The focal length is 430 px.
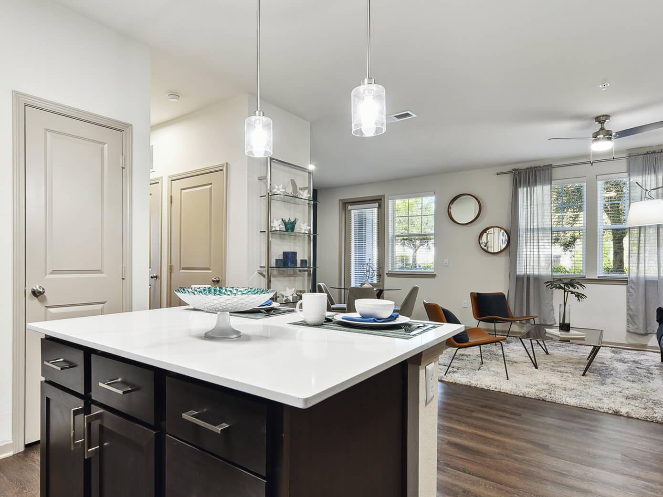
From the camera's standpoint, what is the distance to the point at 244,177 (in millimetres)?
3922

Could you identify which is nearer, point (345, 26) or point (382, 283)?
point (345, 26)

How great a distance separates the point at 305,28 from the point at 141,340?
2400 mm

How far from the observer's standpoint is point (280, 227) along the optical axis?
168 inches

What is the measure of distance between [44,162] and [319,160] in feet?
14.7

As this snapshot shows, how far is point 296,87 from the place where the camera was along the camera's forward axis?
3845mm

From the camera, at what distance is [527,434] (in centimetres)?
300

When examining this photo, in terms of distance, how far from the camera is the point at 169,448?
1.10 metres

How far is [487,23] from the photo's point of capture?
288cm

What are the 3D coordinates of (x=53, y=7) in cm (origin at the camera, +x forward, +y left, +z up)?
(253, 174, 150)

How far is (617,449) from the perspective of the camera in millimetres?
2815

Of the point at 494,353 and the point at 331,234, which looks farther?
the point at 331,234

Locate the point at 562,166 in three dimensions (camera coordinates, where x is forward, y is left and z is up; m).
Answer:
(6.63, -3.30, 1.20)

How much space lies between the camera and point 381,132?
1.82 meters

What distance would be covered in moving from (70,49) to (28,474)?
251 centimetres

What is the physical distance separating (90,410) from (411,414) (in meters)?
1.01

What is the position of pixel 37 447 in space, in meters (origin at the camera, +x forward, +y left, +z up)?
(2.47, 1.77, -1.19)

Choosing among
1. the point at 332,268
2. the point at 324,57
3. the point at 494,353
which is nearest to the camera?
the point at 324,57

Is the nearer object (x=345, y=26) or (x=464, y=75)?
(x=345, y=26)

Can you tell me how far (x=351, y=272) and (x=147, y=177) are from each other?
19.8 ft

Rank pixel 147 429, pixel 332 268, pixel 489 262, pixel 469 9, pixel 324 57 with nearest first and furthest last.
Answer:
1. pixel 147 429
2. pixel 469 9
3. pixel 324 57
4. pixel 489 262
5. pixel 332 268

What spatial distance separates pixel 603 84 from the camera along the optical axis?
390 centimetres

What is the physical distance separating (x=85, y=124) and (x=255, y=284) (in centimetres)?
198
